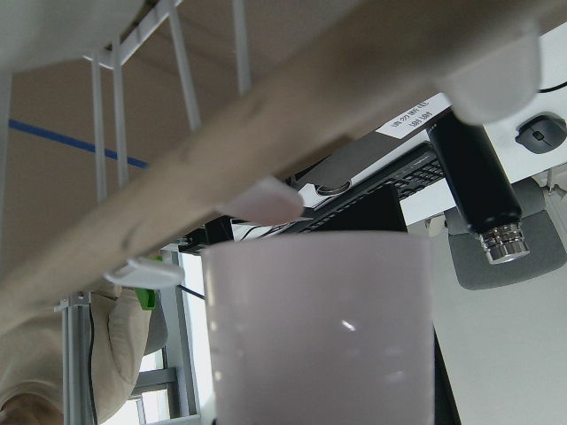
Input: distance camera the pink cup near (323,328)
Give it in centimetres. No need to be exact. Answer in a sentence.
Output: Judging by eye, the pink cup near (323,328) is 11 centimeters from the camera.
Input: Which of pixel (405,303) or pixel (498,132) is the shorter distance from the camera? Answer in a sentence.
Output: Of the two, pixel (405,303) and pixel (498,132), the one nearest the camera is pixel (405,303).
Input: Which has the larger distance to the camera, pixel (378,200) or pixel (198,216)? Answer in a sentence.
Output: Out of pixel (378,200) and pixel (198,216), the one further from the camera is pixel (378,200).
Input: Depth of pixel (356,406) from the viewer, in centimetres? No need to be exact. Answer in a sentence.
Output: The depth at pixel (356,406) is 11 centimeters.
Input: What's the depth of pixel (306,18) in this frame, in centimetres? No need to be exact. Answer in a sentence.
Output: Pixel (306,18) sits 26 centimeters from the camera.
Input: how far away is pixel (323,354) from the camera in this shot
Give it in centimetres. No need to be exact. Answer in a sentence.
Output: In this image, the depth of pixel (323,354) is roughly 11 centimeters.
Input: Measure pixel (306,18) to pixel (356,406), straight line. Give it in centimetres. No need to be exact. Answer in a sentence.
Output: As the crow flies, pixel (306,18) to pixel (356,406) is 23 centimeters.
